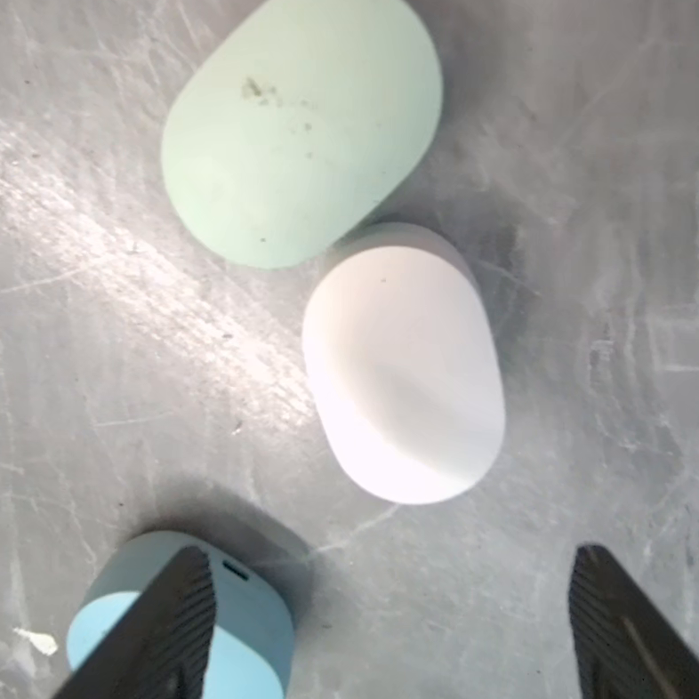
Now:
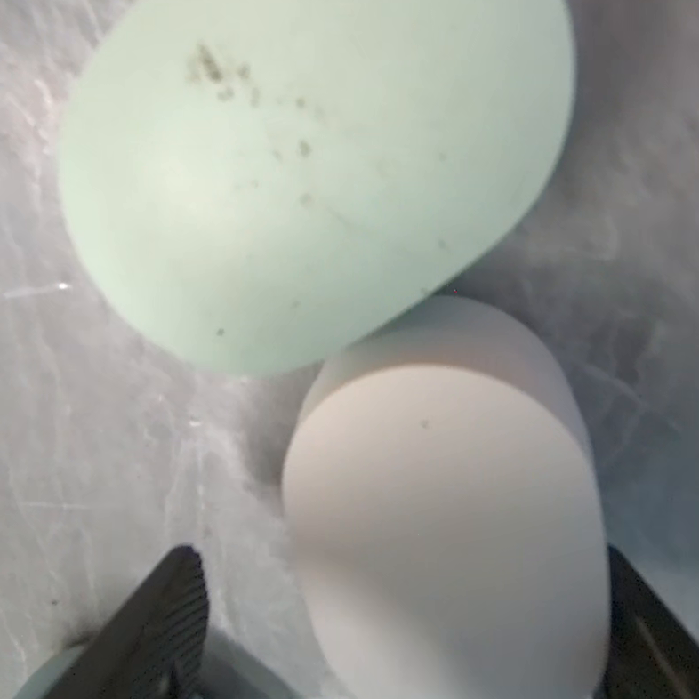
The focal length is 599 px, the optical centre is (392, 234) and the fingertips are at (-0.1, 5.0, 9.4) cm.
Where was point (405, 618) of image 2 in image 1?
[383, 408]
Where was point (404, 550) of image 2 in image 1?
[378, 364]
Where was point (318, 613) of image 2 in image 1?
[329, 419]
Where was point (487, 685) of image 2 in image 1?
[437, 454]
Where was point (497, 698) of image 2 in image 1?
[444, 464]
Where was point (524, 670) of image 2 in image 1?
[457, 442]
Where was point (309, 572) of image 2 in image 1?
[321, 394]
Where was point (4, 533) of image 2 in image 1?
[81, 453]
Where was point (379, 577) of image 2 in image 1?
[365, 380]
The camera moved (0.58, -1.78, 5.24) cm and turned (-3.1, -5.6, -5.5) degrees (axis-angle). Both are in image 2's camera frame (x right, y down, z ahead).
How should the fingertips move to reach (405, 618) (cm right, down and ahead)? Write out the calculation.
Match in image 1: (383, 408)
Lens distortion: small
With the camera's turn undone = (383, 408) rotated by (3.1, 5.6, 5.5) degrees = (426, 375)
Disparity in y = 375 - 618 = -243 px
Pixels from centre = 375 - 234 = 141 px
Depth = (focal length × move down - pixels from centre × move ahead) / disparity = (599 × (-1.78) - 141 × 5.24) / (-243) = (-1066.22 - 738.84) / (-243) = -1805.06 / (-243) = 7.4 cm
Right of the camera ≈ 0.2 cm
Down from the camera ≈ 4.5 cm
Offset = (right, down, depth) - fingertips = (0.2, 4.5, 7.4) - (-0.1, 5.0, 9.4) = (0.3, -0.5, -2.0) cm
Would the fingertips close on that exact spot? maybe
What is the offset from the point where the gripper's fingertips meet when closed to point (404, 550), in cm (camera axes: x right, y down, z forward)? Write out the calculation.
Match in image 1: (378, 364)
Lens distortion: small
With the camera's turn undone = (378, 364) rotated by (3.1, 5.6, 5.5) degrees = (426, 332)
Disparity in y = 332 - 550 = -218 px
Pixels from centre = 332 - 234 = 98 px
Depth = (focal length × move down - pixels from centre × move ahead) / disparity = (599 × (-1.78) - 98 × 5.24) / (-218) = (-1066.22 - 513.52) / (-218) = -1579.74 / (-218) = 7.2 cm
Right of the camera ≈ 0.1 cm
Down from the camera ≈ 3.6 cm
Offset = (right, down, depth) - fingertips = (0.1, 3.6, 7.2) - (-0.1, 5.0, 9.4) = (0.2, -1.4, -2.2) cm
Would the fingertips close on that exact spot? no
